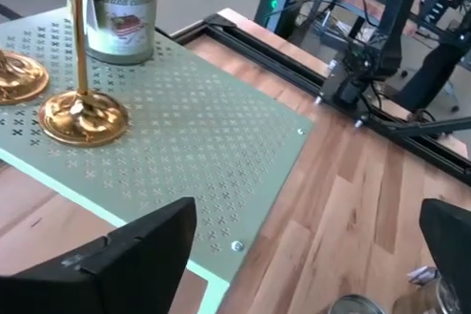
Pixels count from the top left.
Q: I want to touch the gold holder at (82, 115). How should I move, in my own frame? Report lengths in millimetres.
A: 174 millimetres to the left, 7 millimetres up and 155 millimetres forward
